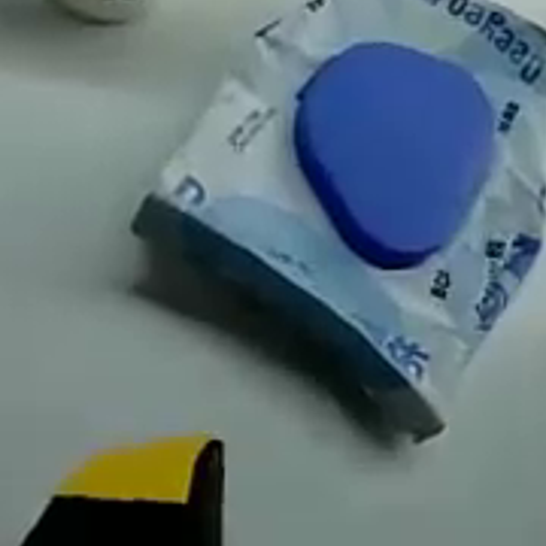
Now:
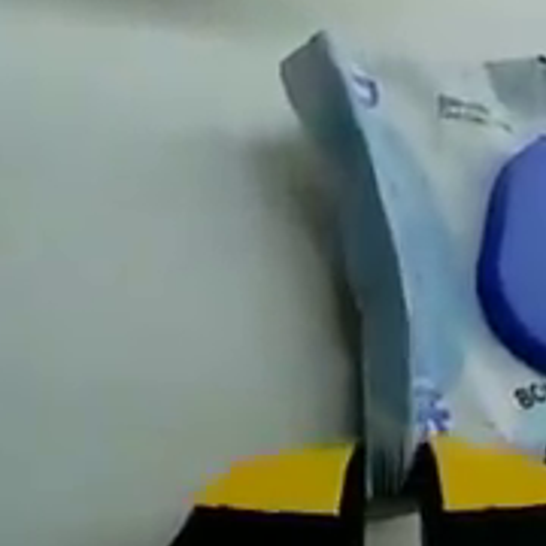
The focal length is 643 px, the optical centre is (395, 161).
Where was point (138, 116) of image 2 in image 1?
[43, 153]
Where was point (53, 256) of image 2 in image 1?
out of view
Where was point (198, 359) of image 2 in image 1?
[78, 343]
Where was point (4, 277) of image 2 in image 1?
out of view
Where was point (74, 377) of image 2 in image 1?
out of view
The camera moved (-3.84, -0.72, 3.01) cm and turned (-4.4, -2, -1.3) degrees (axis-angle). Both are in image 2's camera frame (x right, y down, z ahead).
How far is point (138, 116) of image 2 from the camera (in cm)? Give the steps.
In image 1: (43, 153)
Lens distortion: too large to triangulate
Depth by eye ≈ 15.1 cm
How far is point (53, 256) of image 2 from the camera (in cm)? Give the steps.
In image 1: out of view, so can't triangulate
Depth by eye ≈ 12.4 cm
